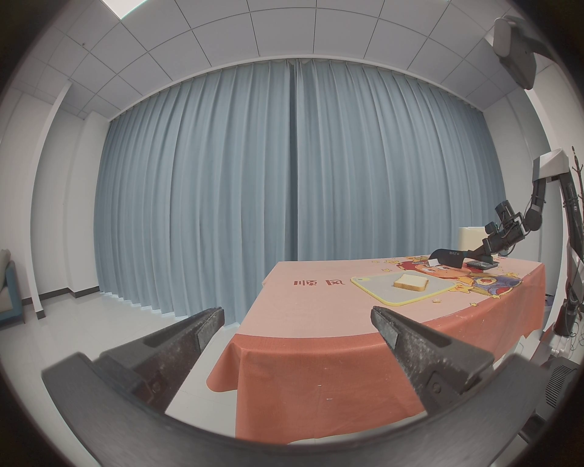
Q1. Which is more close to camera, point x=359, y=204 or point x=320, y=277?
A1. Point x=320, y=277.

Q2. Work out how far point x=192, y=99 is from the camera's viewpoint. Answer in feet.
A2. 4.3 feet.

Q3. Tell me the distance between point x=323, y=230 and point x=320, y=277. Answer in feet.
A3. 2.6 feet.

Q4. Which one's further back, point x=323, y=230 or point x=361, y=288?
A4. Point x=323, y=230.

